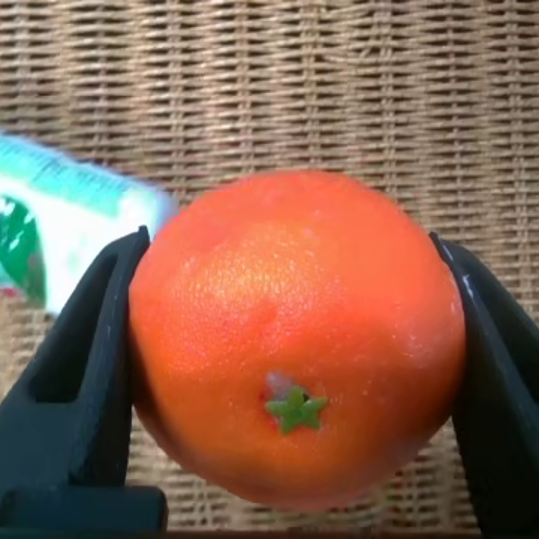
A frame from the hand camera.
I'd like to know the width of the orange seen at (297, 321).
Around 6.0 cm across.
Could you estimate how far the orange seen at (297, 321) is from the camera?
7.8 cm from the camera.
